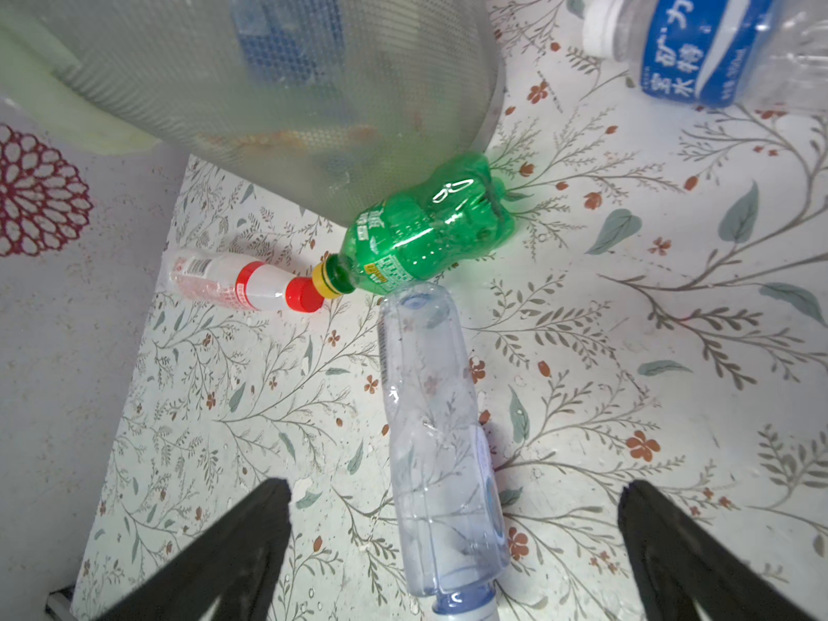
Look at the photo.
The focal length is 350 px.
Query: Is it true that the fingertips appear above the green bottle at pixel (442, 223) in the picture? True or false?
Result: False.
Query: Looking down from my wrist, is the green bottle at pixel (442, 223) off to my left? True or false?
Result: True.
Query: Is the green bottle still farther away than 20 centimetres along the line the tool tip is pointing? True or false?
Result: False.
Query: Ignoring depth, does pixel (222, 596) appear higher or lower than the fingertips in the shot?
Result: Lower.
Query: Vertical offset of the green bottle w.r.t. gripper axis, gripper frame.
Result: Up: 3 centimetres.
